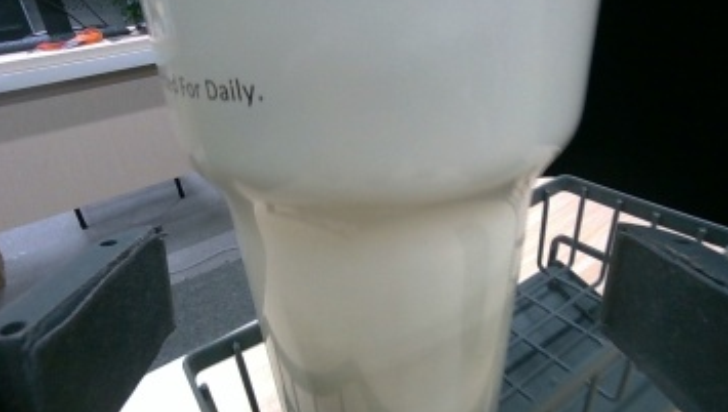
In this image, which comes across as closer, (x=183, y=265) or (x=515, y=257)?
(x=515, y=257)

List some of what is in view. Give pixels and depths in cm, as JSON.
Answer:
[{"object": "tumbler", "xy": [378, 214], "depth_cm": 8.4}]

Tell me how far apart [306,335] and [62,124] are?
1.338 metres

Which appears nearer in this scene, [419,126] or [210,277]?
[419,126]

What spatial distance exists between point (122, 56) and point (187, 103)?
1.277 metres

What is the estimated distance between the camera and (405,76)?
0.226ft

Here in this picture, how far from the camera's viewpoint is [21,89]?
1.072 meters

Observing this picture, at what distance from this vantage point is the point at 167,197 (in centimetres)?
205.1

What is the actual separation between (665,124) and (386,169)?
2.492 ft

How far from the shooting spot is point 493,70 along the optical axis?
0.072 meters

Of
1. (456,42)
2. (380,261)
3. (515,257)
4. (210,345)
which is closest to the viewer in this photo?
(456,42)

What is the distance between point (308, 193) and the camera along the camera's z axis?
0.263ft

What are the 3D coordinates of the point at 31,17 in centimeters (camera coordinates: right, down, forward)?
(-244.4, -138.8, 317.0)

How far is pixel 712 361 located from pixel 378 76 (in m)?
0.067

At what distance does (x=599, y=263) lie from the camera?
14.24 inches

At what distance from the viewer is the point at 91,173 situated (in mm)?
1249

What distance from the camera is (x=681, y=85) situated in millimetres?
640

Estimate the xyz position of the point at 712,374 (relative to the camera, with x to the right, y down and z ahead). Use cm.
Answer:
(5.3, 2.6, 6.9)
